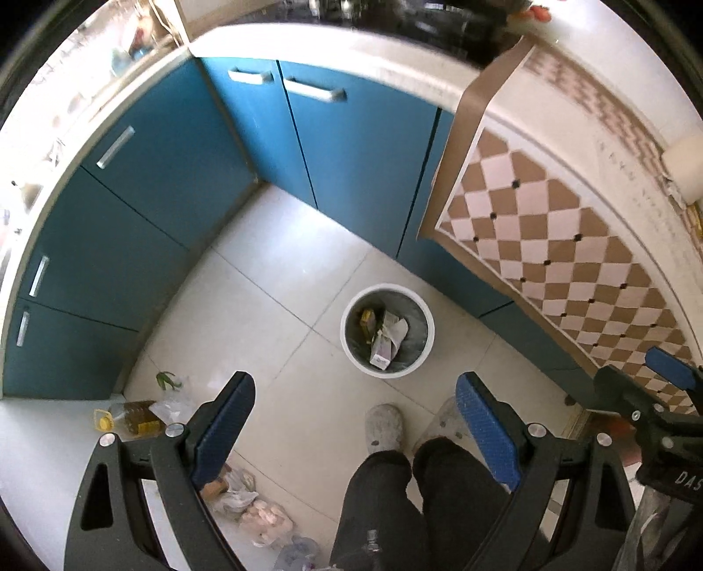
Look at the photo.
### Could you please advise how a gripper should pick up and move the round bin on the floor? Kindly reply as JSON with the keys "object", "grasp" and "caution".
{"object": "round bin", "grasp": "pinch the rim firmly on one side and lift straight up", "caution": "keep it upright so the rubbish inside does not spill, and stay clear of the person's feet"}

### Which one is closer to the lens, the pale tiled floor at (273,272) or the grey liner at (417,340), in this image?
grey liner

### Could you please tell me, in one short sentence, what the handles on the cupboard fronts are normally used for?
They are used for pulling the cupboard doors or drawers open and closed.

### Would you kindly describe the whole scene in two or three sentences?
This is a kitchen seen from above, with blue cabinets under pale countertops and a light tiled floor. A round bin with some rubbish in it stands on the floor near a person's feet, and a brown and pink checkered mat hangs over the edge of the counter. Some plastic bags and a bottle lie on the floor at the lower left, and dark gripper arms with blue pads reach in from the bottom and right.

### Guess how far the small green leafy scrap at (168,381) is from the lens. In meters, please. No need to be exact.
0.91

